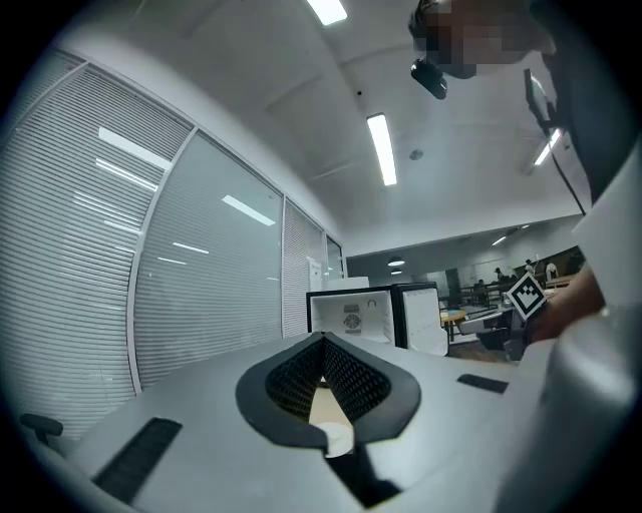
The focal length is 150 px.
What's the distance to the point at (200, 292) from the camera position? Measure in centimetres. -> 75.8 cm.
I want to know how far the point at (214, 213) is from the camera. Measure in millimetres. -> 918 mm.
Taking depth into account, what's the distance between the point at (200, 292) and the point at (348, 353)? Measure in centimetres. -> 100.7 cm.
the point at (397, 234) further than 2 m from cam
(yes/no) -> Yes.
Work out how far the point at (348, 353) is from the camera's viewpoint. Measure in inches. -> 3.1 in.
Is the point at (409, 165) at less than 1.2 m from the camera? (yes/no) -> No.
